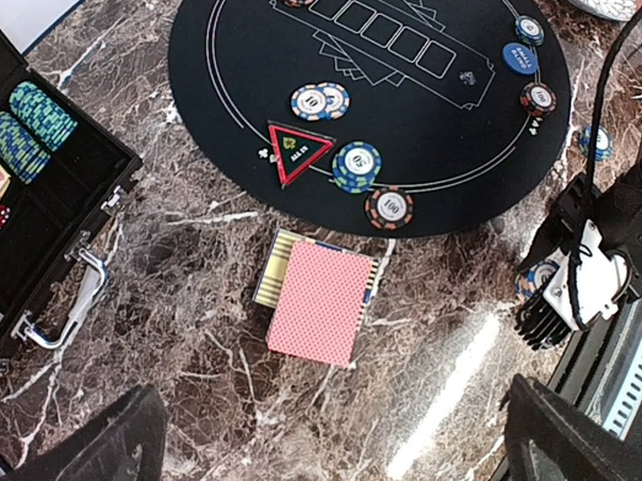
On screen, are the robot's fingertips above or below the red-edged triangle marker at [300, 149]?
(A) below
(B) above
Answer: (A)
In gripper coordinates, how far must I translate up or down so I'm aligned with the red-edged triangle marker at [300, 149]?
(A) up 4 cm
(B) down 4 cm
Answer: (B)
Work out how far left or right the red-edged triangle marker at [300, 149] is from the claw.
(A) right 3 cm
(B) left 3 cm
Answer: (B)
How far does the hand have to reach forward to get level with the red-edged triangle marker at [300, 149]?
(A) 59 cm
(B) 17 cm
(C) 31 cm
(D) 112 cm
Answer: (C)
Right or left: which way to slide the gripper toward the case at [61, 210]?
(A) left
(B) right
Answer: (A)
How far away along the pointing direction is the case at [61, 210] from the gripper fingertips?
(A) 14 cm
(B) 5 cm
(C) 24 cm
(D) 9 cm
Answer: (C)
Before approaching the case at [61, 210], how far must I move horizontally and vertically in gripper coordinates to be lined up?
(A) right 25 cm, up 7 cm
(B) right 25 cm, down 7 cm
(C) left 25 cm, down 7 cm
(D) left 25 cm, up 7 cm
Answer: (C)
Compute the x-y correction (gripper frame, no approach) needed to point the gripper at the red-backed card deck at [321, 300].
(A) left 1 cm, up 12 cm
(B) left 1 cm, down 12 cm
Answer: (B)
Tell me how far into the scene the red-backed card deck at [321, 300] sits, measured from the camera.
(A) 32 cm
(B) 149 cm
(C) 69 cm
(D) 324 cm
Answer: (A)
